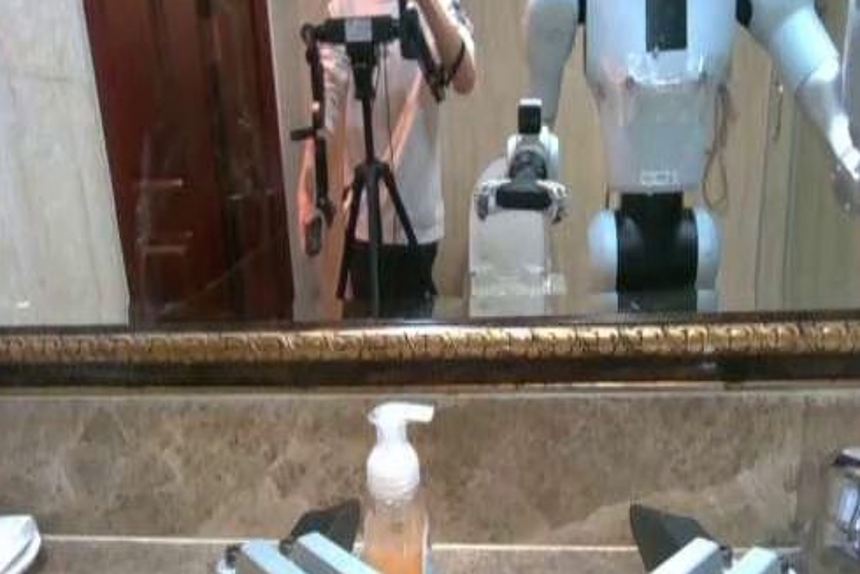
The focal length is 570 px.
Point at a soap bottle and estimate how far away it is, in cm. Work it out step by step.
Location: (395, 529)
Edges: (370, 490), (422, 491)
Size in pixels = sqrt((422 - 370)**2 + (491 - 490)**2) = 52 px
True size ~ 4.1 cm
Depth = focal length * true size / size in pixels = 570 * 4.1 / 52 = 44.9 cm
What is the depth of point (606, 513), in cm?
55.1
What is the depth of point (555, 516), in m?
0.556
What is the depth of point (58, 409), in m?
0.574
